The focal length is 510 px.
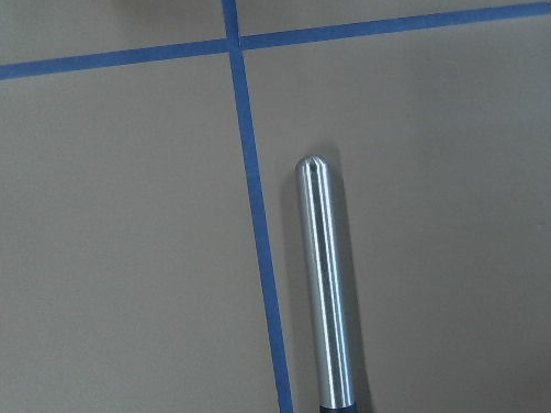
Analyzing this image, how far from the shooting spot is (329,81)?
0.371 m

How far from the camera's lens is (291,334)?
0.364 m

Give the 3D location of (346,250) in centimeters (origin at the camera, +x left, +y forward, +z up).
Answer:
(-5.1, 36.8, -3.2)

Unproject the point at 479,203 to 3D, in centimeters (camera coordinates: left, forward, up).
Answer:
(-15.0, 37.1, 0.2)

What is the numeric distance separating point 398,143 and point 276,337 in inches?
6.55

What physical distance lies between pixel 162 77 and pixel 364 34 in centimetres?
14.8

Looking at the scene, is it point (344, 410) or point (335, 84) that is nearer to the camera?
point (344, 410)

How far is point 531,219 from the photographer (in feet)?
1.220

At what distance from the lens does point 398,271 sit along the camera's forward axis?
368 millimetres

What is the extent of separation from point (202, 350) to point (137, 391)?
0.054 m

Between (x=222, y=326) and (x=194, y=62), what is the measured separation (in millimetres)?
189

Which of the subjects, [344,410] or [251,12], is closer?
[344,410]

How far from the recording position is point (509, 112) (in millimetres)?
374

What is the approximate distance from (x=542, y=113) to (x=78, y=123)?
1.101 feet

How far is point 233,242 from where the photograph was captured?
36.5 cm

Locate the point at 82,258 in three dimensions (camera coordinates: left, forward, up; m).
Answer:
(0.135, 0.362, -0.037)

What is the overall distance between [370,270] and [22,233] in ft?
0.811

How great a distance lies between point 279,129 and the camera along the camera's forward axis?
1.210 ft

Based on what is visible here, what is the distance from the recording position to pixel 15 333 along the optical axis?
0.359 m

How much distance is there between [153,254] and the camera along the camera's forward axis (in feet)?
1.193
